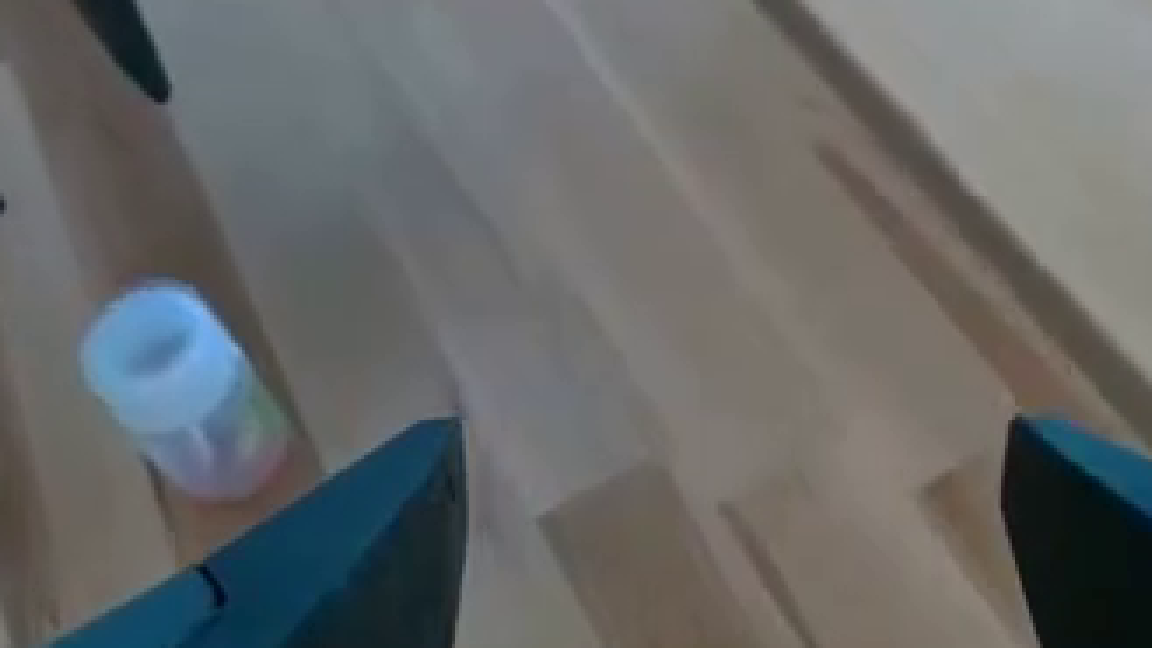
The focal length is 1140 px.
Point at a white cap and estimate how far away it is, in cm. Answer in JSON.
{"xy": [159, 355], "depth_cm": 26.5}
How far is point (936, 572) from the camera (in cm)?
29.2
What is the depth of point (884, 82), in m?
0.190
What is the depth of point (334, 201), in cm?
36.4
